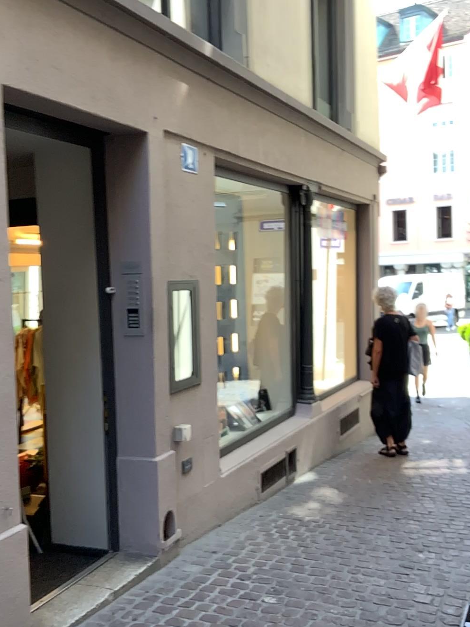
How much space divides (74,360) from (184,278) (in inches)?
31.5

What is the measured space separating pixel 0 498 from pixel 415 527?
2.82 meters

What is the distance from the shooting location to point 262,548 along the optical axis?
439 cm

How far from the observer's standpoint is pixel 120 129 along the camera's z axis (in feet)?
12.9

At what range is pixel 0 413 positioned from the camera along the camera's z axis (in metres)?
3.01

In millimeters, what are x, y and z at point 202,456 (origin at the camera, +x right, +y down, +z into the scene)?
(-199, 877, 4706)

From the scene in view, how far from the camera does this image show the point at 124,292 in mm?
4198

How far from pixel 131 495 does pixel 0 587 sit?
49.9 inches

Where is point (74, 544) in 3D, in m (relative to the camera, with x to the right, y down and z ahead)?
(-0.93, 1.35, 4.50)

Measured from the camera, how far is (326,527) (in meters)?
4.80

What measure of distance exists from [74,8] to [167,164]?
3.55 feet

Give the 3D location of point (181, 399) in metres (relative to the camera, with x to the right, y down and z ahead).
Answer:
(-0.32, 0.51, 4.52)

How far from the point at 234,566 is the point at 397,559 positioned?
928 mm

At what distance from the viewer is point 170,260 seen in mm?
4390

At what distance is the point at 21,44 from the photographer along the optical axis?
3135 mm

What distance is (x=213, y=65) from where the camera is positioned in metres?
4.77

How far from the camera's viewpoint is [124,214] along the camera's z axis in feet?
13.6
